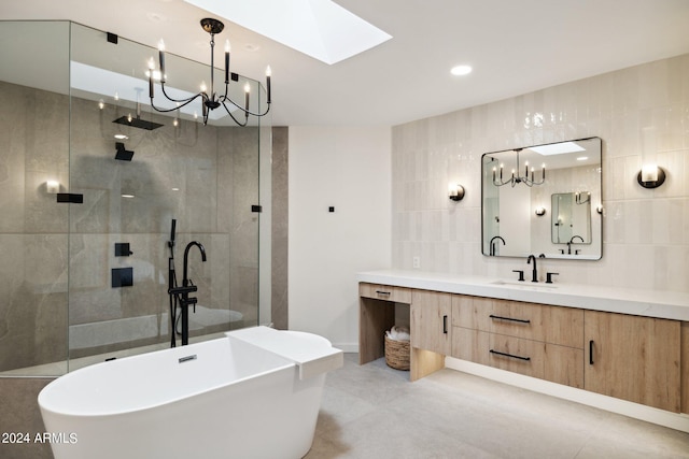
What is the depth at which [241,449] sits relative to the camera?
71.4 inches

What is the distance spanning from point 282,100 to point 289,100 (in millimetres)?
59

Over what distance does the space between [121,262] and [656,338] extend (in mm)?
3301

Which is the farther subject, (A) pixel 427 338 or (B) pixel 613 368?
(A) pixel 427 338

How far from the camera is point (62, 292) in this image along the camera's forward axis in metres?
2.87

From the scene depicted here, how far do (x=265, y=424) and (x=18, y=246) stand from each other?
2418 mm

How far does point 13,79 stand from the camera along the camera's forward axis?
273 centimetres

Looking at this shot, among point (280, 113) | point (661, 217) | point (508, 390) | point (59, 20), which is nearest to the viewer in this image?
point (59, 20)

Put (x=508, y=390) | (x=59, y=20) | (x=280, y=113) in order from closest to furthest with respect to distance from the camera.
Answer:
(x=59, y=20), (x=508, y=390), (x=280, y=113)

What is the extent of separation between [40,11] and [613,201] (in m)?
3.84

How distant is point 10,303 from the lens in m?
2.73

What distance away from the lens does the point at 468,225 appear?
3.55 m

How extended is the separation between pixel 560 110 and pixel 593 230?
99 cm

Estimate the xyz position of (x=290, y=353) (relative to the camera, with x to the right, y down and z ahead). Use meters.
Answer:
(-0.32, 0.73, 2.19)

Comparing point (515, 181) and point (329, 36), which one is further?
point (515, 181)

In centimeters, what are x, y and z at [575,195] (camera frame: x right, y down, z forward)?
(181, -27, 290)

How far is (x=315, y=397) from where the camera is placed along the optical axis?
214cm

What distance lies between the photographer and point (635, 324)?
2.17m

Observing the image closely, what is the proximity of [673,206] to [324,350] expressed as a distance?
98.4 inches

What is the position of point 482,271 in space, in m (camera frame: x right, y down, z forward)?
(1.28, 0.39, 3.43)

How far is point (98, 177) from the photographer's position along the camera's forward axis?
7.69 feet

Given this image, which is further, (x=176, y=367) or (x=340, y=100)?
(x=340, y=100)

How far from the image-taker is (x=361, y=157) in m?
4.20
